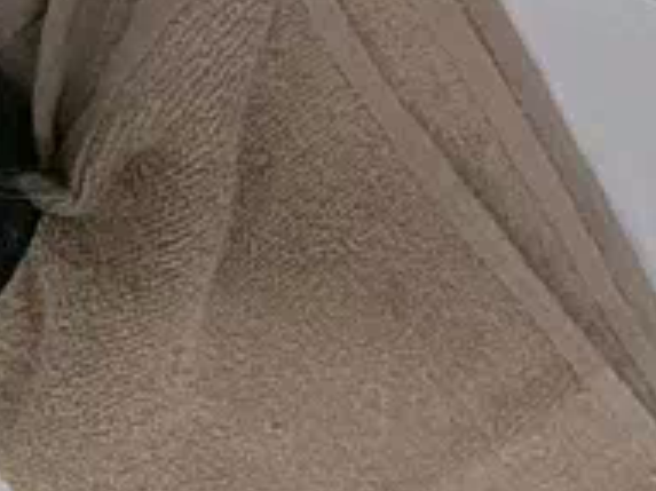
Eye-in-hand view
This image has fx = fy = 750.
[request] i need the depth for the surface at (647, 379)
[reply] Approximately 27.1 cm.
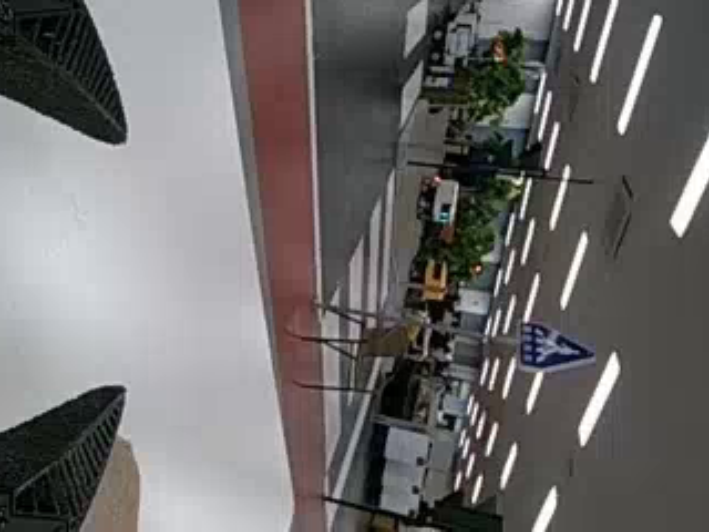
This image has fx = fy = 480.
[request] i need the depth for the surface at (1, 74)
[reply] Approximately 13.0 cm.
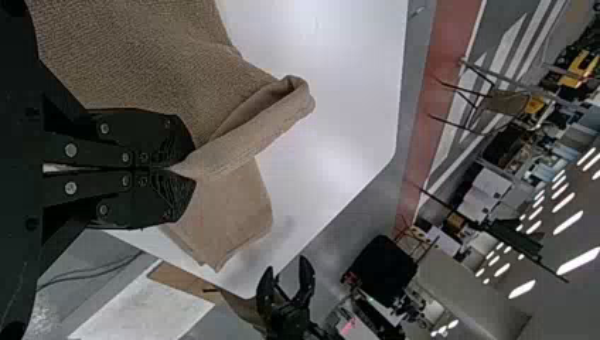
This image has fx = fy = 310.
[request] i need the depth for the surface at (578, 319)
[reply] Approximately 378.6 cm.
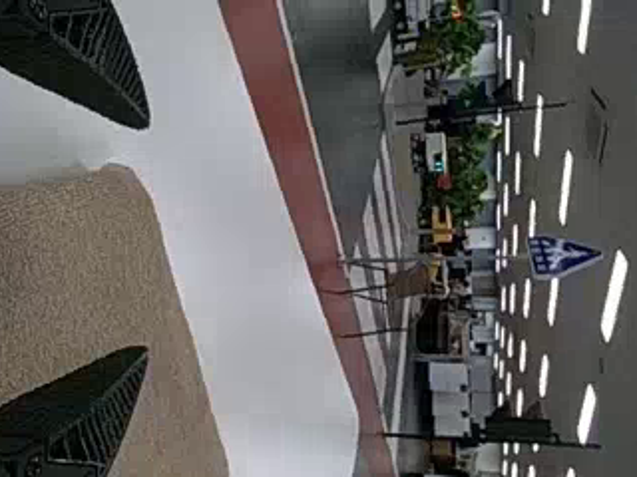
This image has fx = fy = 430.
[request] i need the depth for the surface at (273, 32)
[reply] Approximately 269.4 cm.
